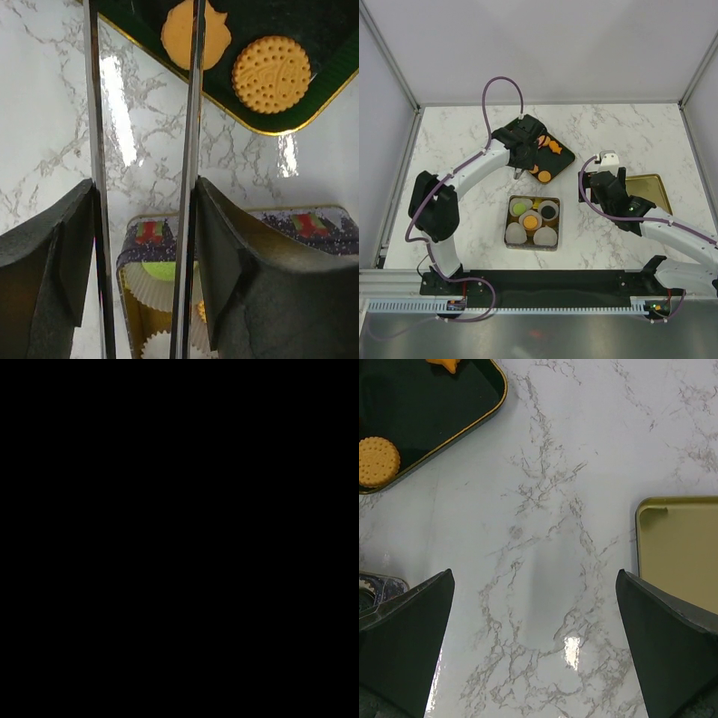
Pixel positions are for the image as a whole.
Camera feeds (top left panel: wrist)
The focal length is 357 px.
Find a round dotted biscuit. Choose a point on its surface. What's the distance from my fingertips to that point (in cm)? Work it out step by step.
Where the fingertips would meet: at (143, 187), depth ~ 14.9 cm
Round dotted biscuit: at (271, 74), depth ~ 22.0 cm
Forward = object depth - fingertip depth = 22.0 - 14.9 = 7.1 cm
Right of the fingertips ~ 7.9 cm
Down from the fingertips ~ -6.1 cm
Distance = sqrt(forward**2 + right**2 + down**2) = sqrt(7.1**2 + 7.9**2 + (-6.1)**2) = 12.2 cm
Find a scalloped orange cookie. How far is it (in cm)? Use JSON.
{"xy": [217, 36], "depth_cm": 21.2}
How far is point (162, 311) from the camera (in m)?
0.293
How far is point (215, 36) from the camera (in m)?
0.212
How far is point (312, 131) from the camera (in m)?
0.245
